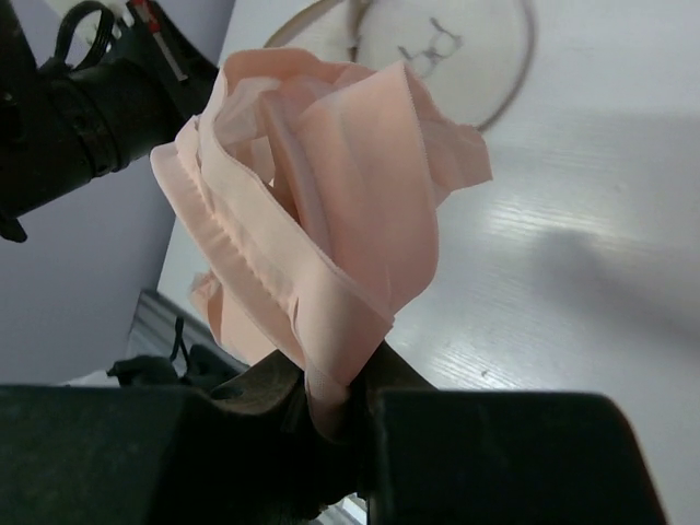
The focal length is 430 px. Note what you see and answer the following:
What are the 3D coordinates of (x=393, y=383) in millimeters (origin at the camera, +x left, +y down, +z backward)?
(-6, 23, -80)

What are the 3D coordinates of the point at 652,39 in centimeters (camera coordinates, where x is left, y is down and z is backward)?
(-21.6, -16.2, -31.3)

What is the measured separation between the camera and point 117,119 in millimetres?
242

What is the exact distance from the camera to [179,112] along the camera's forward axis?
0.26m

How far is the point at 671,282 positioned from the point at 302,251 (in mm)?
303

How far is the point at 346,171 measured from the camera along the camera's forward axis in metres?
0.09

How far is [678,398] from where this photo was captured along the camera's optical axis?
276 millimetres

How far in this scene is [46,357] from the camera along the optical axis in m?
0.65

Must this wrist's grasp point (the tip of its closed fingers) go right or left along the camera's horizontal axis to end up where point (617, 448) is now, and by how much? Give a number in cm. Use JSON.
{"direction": "right", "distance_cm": 2.5}

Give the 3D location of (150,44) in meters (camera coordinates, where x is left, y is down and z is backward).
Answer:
(0.121, -0.125, -0.247)

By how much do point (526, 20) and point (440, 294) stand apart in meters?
0.26

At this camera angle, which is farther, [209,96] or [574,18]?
[574,18]

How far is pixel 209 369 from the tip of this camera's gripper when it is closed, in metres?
0.47

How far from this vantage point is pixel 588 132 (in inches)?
13.02

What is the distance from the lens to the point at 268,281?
0.09m

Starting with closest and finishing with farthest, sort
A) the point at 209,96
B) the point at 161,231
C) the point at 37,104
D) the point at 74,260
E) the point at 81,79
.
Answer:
the point at 37,104 → the point at 81,79 → the point at 209,96 → the point at 74,260 → the point at 161,231

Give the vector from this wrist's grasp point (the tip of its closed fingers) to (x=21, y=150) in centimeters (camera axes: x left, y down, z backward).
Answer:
(16.1, -7.3, -6.0)

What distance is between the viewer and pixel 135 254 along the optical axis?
2.310ft

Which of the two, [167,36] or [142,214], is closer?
[167,36]

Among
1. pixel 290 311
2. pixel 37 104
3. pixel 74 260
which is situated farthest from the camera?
pixel 74 260

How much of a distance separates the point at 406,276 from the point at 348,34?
1.309ft

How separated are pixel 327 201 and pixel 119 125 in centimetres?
20.9

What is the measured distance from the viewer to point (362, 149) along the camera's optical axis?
0.10 metres

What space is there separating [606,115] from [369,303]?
0.33m

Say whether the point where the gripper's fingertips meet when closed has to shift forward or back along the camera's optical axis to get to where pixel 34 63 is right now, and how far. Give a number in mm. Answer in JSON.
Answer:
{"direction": "forward", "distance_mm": 56}

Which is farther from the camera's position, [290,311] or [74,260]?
[74,260]

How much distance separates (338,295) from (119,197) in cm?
70.1
